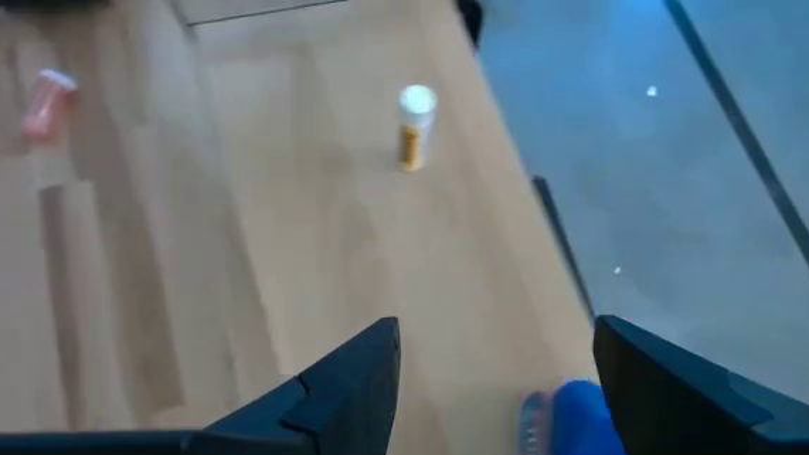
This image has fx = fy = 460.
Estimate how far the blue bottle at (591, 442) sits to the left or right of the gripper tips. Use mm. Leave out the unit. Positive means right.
46
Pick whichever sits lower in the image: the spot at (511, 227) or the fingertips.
the fingertips
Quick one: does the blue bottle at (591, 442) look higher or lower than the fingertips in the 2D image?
lower
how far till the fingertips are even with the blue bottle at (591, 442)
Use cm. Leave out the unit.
5.9
